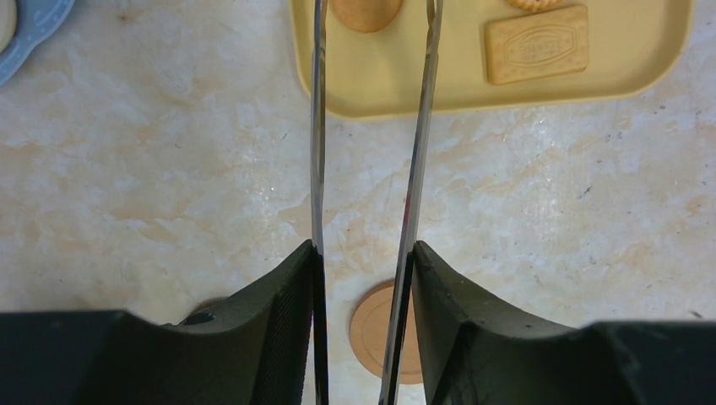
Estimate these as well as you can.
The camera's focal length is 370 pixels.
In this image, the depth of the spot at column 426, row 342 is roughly 10.7 cm.
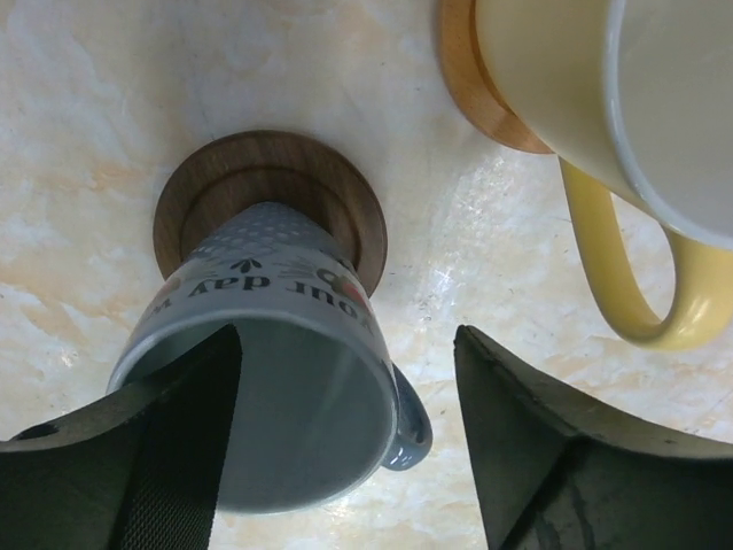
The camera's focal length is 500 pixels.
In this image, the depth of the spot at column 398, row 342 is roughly 22.6 cm.
